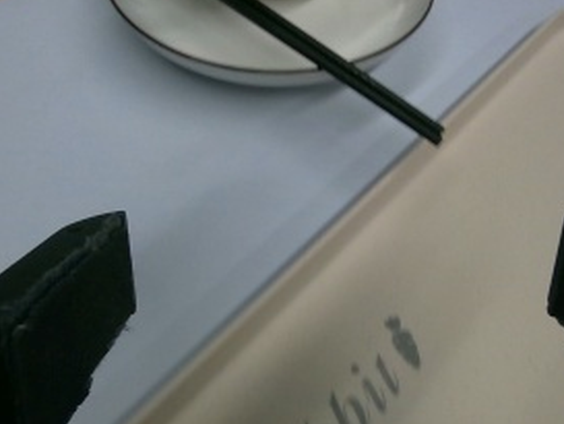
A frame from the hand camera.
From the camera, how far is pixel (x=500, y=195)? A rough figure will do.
About 205 millimeters.
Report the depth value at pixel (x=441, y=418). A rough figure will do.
About 156 millimeters.
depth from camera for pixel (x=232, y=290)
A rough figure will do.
About 179 millimeters.
